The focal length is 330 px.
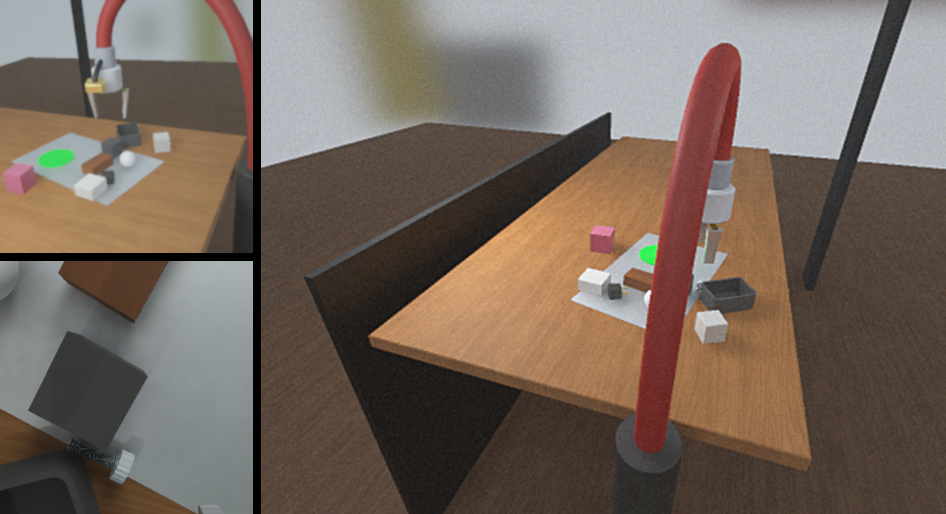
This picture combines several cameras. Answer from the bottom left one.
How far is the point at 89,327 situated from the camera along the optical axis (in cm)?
19.4

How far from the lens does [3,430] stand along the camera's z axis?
20.2 centimetres

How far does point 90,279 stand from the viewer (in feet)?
0.549

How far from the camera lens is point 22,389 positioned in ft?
0.650

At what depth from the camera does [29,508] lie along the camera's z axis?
8.04 inches

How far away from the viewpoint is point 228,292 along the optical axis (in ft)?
0.629

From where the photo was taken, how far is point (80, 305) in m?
0.193

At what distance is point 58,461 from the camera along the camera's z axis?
17.9 cm
